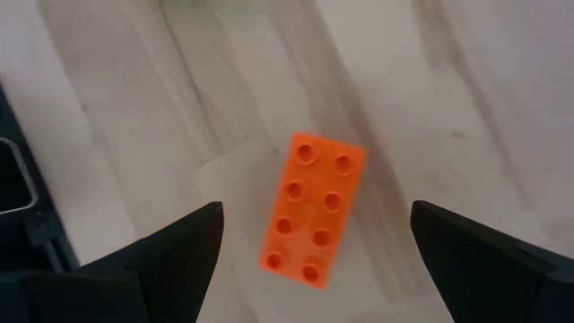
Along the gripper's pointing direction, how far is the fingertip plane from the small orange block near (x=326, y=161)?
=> 17 mm
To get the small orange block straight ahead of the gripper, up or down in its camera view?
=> up
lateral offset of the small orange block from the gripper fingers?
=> right: 5 mm
